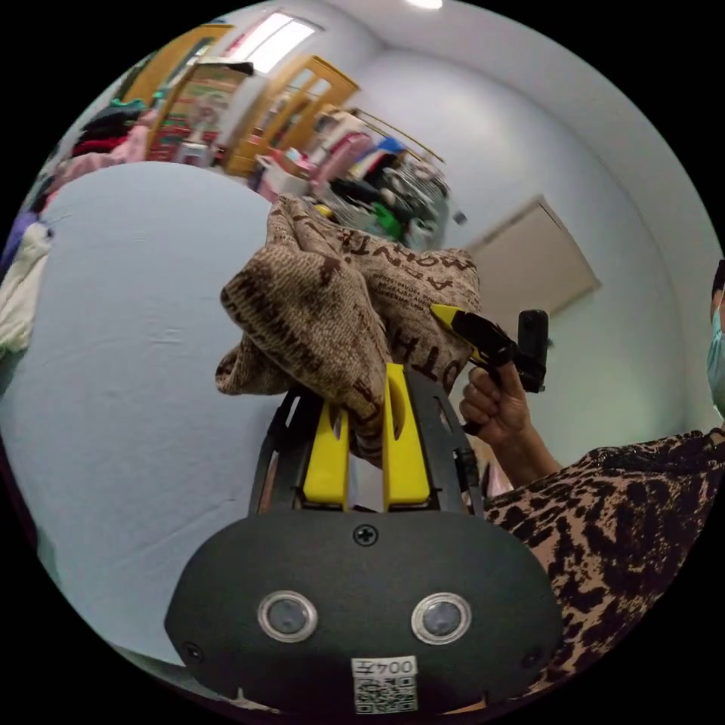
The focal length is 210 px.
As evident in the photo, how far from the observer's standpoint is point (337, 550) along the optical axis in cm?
4.2

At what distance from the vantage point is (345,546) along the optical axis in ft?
0.141

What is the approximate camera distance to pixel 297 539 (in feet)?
0.143

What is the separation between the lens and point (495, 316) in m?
1.838
